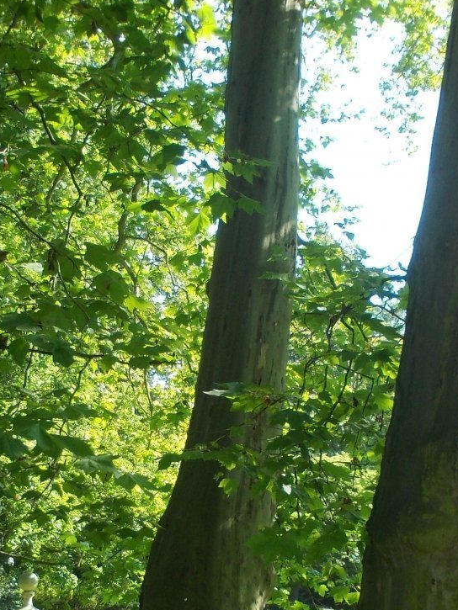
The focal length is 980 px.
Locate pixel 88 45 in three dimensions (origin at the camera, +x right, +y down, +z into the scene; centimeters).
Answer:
(-169, -308, 1202)

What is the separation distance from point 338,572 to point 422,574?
2947mm

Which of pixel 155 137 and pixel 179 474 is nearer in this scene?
pixel 155 137

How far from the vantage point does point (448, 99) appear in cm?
528

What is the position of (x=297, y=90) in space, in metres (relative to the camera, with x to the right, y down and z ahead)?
(0.53, -1.66, 7.95)

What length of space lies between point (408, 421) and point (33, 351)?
6.39 ft

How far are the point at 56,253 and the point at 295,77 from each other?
3919 mm

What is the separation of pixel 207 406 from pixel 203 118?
2199mm

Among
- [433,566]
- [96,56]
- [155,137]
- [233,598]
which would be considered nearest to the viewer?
[433,566]

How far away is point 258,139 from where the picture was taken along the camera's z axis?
24.8 feet

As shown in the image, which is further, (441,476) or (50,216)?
(50,216)

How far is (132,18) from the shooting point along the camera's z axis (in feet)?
19.3

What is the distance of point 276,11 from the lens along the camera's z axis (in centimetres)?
786

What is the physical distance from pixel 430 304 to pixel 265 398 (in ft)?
3.35

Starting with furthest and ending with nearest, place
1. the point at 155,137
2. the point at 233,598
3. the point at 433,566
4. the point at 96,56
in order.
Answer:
the point at 96,56 → the point at 233,598 → the point at 155,137 → the point at 433,566

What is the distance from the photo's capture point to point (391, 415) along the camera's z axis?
16.8 ft

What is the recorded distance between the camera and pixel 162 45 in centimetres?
575

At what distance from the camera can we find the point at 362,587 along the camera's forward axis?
4826 millimetres

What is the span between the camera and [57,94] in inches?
194

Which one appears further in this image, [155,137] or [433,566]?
[155,137]

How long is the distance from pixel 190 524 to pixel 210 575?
0.39m

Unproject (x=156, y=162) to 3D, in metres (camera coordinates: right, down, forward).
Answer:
(-0.40, -0.76, 5.40)

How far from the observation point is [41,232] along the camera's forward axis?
8.19m
